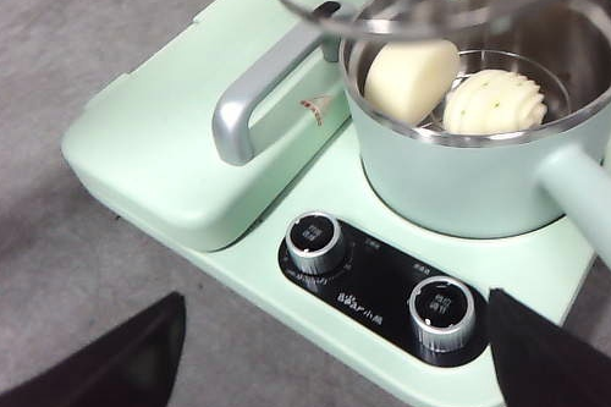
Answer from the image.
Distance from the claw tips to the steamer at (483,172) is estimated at 175 mm.
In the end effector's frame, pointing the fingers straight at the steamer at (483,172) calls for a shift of 75 mm to the right and 27 mm down.
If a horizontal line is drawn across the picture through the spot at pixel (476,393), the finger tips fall above it.
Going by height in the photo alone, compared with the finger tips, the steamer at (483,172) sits higher.
